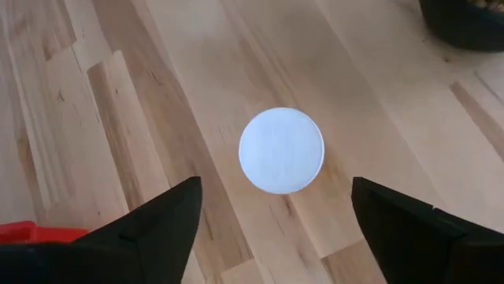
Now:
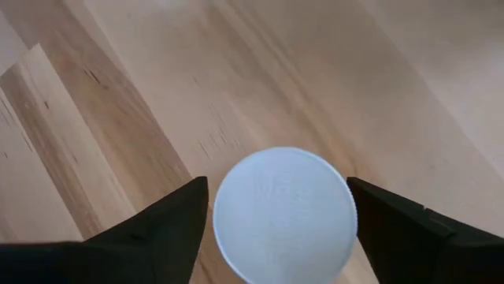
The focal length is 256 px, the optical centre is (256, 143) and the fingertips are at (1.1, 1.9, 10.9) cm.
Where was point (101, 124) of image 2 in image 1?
[152, 108]
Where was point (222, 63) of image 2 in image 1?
[242, 74]
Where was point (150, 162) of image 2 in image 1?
[181, 139]
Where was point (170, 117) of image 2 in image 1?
[201, 108]
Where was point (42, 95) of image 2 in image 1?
[114, 85]
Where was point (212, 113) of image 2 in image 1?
[231, 109]
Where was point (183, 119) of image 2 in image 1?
[210, 111]
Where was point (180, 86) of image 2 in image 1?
[212, 87]
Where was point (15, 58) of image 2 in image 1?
[101, 57]
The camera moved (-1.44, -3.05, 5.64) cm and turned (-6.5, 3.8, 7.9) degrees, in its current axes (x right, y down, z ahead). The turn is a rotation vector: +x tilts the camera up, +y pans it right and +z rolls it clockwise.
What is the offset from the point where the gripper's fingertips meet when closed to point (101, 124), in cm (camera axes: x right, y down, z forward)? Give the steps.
In image 1: (152, 108)
Lens distortion: small
With the camera's turn undone = (152, 108) rotated by (6.5, -3.8, -7.9) degrees = (123, 93)
Disparity in y = 93 - 124 = -31 px
Pixels from centre = 93 - 143 = -50 px
Depth = (focal length × move down - pixels from centre × move ahead) / disparity = (256 × (-3.05) - (-50) × 5.64) / (-31) = (-780.8 - (-282)) / (-31) = -498.8 / (-31) = 16.1 cm
Right of the camera = (x - centre x) × depth / focal length = (101 - 256) × 16.1 / 256 = -9.7 cm
Down from the camera = (y - centre y) × depth / focal length = (124 - 143) × 16.1 / 256 = -1.2 cm
Offset = (right, down, depth) - fingertips = (-9.7, -1.2, 16.1) - (1.1, 1.9, 10.9) = (-10.8, -3.1, 5.2) cm
If I closed now, would that point be between the fingertips? no
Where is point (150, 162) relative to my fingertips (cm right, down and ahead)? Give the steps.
In image 1: (181, 139)
Lens distortion: small
With the camera's turn undone = (181, 139) rotated by (6.5, -3.8, -7.9) degrees = (160, 121)
Disparity in y = 121 - 162 = -41 px
Pixels from centre = 121 - 143 = -22 px
Depth = (focal length × move down - pixels from centre × move ahead) / disparity = (256 × (-3.05) - (-22) × 5.64) / (-41) = (-780.8 - (-124.08)) / (-41) = -656.72 / (-41) = 16.0 cm
Right of the camera = (x - centre x) × depth / focal length = (150 - 256) × 16.0 / 256 = -6.6 cm
Down from the camera = (y - centre y) × depth / focal length = (162 - 143) × 16.0 / 256 = 1.2 cm
Offset = (right, down, depth) - fingertips = (-6.6, 1.2, 16.0) - (1.1, 1.9, 10.9) = (-7.7, -0.7, 5.1) cm
If I closed now, would that point be between the fingertips? no
